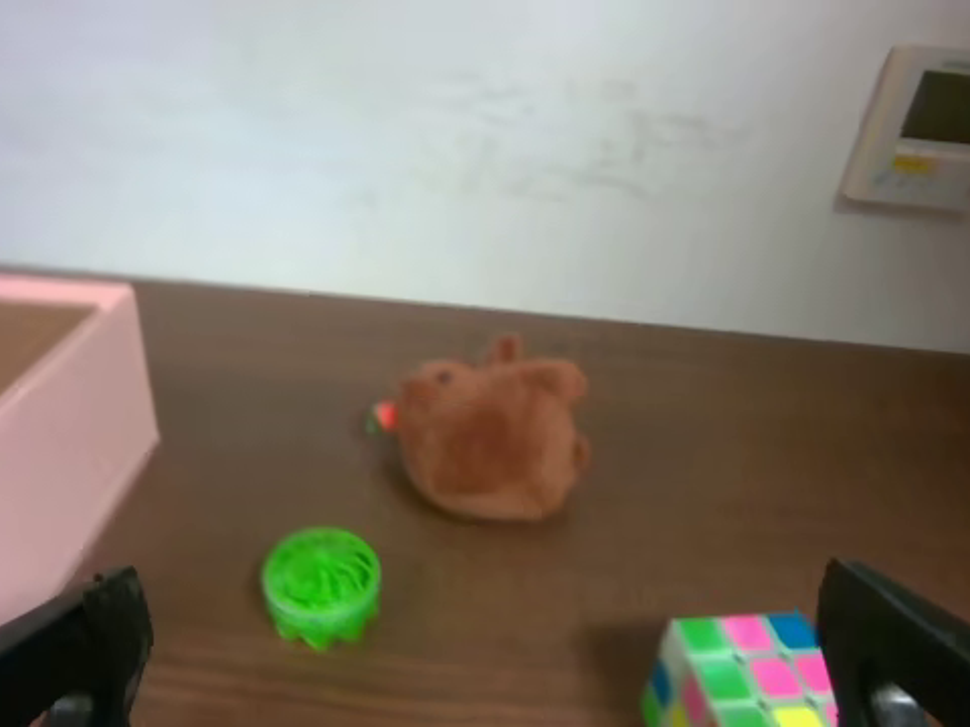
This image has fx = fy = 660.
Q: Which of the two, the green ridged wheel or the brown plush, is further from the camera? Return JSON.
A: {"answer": "brown plush"}
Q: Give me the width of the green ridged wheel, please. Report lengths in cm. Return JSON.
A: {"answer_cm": 5.3}
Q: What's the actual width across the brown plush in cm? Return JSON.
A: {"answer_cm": 10.3}
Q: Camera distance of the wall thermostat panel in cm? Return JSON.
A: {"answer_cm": 52.9}
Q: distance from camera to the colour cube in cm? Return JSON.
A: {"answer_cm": 23.4}
